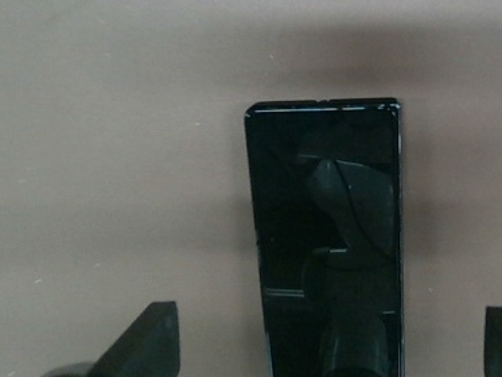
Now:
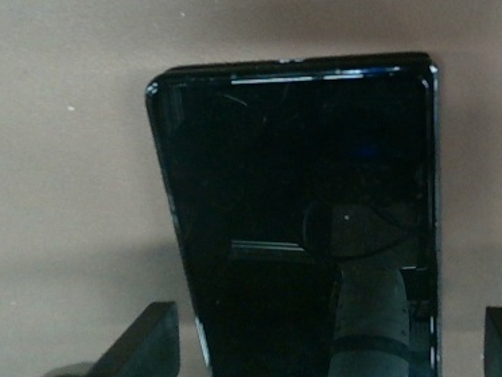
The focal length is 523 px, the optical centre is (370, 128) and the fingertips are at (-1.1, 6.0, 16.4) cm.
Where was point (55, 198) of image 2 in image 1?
[178, 175]
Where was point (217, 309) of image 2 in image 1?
[271, 244]
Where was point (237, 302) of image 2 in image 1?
[284, 238]
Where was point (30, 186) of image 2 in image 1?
[163, 168]
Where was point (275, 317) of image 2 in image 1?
[306, 249]
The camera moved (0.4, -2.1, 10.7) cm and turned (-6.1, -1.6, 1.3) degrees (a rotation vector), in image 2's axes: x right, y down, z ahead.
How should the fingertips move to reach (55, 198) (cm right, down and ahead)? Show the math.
In image 1: (178, 175)
Lens distortion: small
Without the rotation = (178, 175) rotated by (6.1, 1.6, -1.3) degrees = (196, 123)
Disparity in x = 196 - 55 = 141 px
Pixels from centre = 196 - 370 = -174 px
Depth = (focal length * move right - pixels from centre * move ahead) / disparity = (523 * 0.4 - (-174) * 10.7) / 141 = (209.2 - (-1861.8)) / 141 = 2071 / 141 = 14.7 cm
Right of the camera = (x - centre x) * depth / focal length = (55 - 370) * 14.7 / 523 = -8.9 cm
Down from the camera = (y - centre y) * depth / focal length = (198 - 128) * 14.7 / 523 = 2.0 cm
From the fingertips = (right, down, depth) - fingertips = (-8.9, 2.0, 14.7) - (-1.1, 6.0, 16.4) = (-7.8, -4.0, -1.7) cm
Between the fingers? no
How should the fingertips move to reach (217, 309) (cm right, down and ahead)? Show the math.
In image 1: (271, 244)
Lens distortion: small
Without the rotation = (271, 244) rotated by (6.1, 1.6, -1.3) degrees = (290, 188)
Disparity in y = 188 - 309 = -121 px
Pixels from centre = 188 - 128 = 60 px
Depth = (focal length * move down - pixels from centre * move ahead) / disparity = (523 * (-2.1) - 60 * 10.7) / (-121) = (-1098.3 - 642) / (-121) = -1740.3 / (-121) = 14.4 cm
Right of the camera = (x - centre x) * depth / focal length = (217 - 370) * 14.4 / 523 = -4.2 cm
Down from the camera = (y - centre y) * depth / focal length = (309 - 128) * 14.4 / 523 = 5.0 cm
From the fingertips = (right, down, depth) - fingertips = (-4.2, 5.0, 14.4) - (-1.1, 6.0, 16.4) = (-3.1, -1.0, -2.0) cm
Between the fingers? maybe
